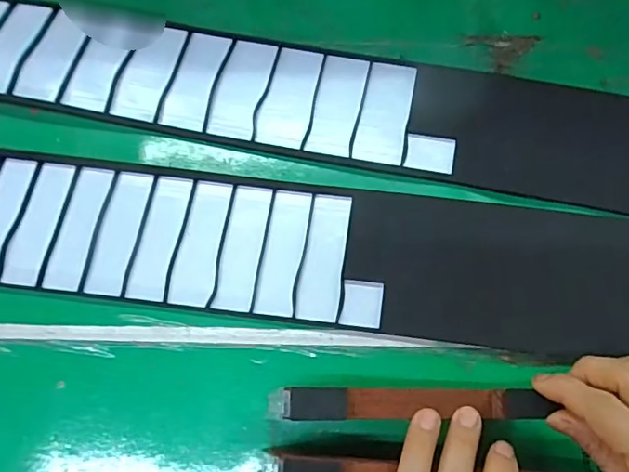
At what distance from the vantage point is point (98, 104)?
1.327 feet

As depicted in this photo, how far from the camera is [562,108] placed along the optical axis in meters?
0.386

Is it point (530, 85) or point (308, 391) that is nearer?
point (308, 391)

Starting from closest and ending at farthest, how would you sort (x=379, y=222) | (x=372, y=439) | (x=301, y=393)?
(x=301, y=393) < (x=372, y=439) < (x=379, y=222)

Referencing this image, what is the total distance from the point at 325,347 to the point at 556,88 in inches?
10.37

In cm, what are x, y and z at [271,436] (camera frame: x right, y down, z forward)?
(-2.4, 12.1, 32.8)

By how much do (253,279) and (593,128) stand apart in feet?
0.905

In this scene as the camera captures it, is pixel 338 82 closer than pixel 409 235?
No

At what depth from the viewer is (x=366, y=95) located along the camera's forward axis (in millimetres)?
398

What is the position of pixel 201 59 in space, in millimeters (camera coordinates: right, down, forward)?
(-88, -139, 419)

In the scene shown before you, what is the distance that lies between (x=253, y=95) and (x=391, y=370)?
22.7 centimetres

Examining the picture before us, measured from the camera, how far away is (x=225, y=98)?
1.334ft

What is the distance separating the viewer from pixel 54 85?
41.3 cm

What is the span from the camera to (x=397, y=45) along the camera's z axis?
415 millimetres

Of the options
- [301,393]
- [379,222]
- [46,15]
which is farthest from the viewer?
[46,15]

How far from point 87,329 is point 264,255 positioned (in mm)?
120

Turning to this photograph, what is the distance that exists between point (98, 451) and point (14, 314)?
0.340 feet

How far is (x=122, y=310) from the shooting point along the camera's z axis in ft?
1.173

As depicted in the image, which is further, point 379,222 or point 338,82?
point 338,82

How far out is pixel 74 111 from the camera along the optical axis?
40.3 cm

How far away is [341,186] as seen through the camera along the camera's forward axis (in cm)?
37.3

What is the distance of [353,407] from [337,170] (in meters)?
0.173

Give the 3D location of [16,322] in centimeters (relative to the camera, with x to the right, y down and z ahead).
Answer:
(-18.8, 5.5, 35.8)
